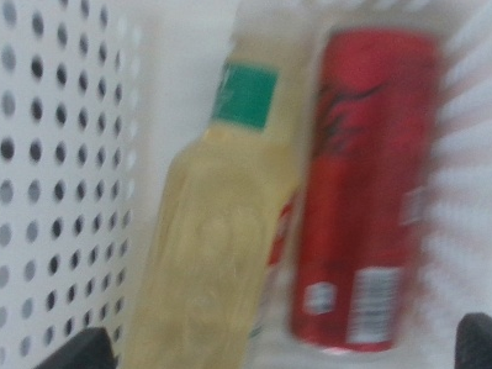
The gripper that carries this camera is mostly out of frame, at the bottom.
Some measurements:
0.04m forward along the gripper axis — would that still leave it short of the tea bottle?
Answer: yes
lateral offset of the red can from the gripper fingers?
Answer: right by 0.037m
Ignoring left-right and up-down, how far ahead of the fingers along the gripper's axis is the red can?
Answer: approx. 0.131m
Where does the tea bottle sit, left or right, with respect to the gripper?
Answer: left
